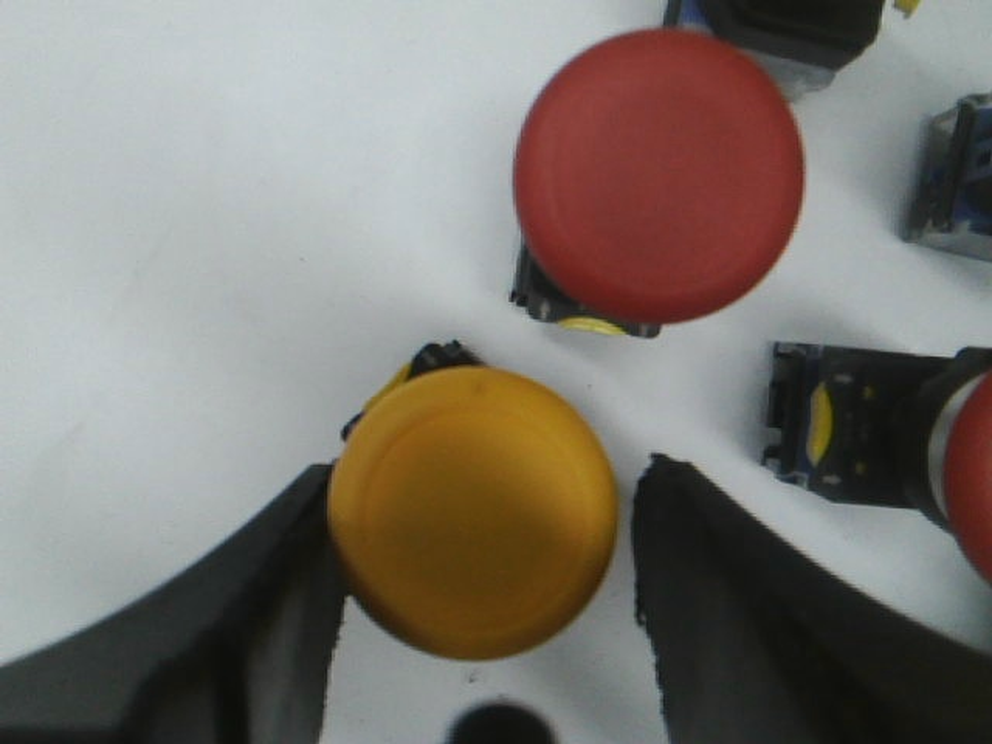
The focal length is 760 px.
Approaching the yellow button at pixel (473, 499) to sweep it apart from the red button at pixel (659, 163): come at it from the left or right, in camera terms?

right

Horizontally in the camera view, the space between the red button at pixel (659, 163) and the yellow button at pixel (473, 499) lies on which side of the red button at pixel (659, 163), left or right?

left

Using top-left origin pixel coordinates, which of the red button at pixel (659, 163) or the yellow button at pixel (473, 499) has the minimum vertical coordinate?

the red button

